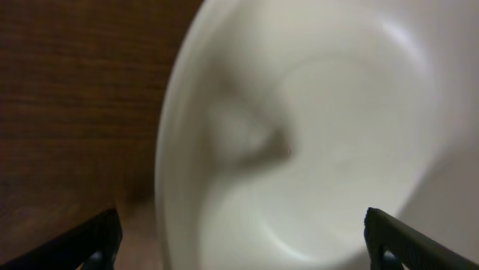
- How far above or below the gripper's pointing line is the white bowl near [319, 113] in the wrist camera image?
[a] down 0.9 inches
[b] up 0.9 inches
- b
- Depth estimate for the white bowl, please.
[a] 5.5 inches
[b] 9.0 inches
- a
- What lateral correction lines the TCP up with the white bowl?
[a] left 1.9 inches
[b] right 1.9 inches
- b
